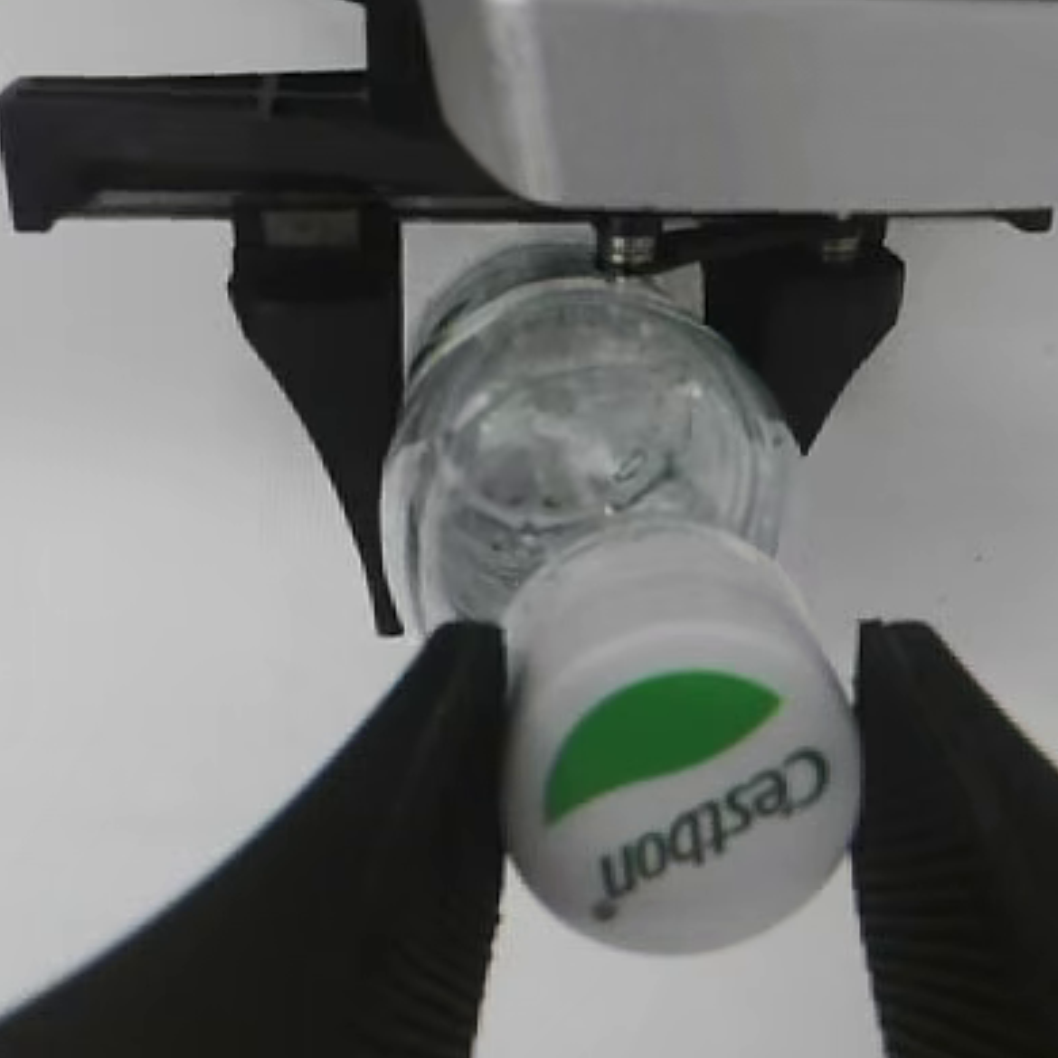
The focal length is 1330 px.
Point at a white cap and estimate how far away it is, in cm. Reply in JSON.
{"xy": [682, 758], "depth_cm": 11.1}
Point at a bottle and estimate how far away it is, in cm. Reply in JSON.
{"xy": [587, 473], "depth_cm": 16.9}
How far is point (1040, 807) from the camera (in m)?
0.087
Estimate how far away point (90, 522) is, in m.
0.272
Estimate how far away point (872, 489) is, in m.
0.299
